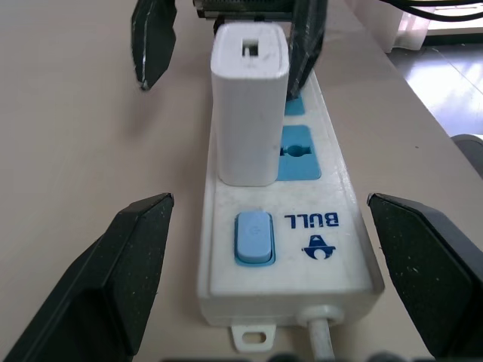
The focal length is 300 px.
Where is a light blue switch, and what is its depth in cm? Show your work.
Pixel: (253, 237)
Edge pixels: (253, 211), (253, 263)
Size in pixels = 263 - 211 = 52 px
Physical size: about 1.7 cm
Distance from the camera = focal length * physical size / size in pixels = 300 * 1.7 / 52 = 9.8 cm
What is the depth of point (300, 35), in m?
0.13
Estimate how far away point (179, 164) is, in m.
0.16
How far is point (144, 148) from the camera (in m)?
0.17
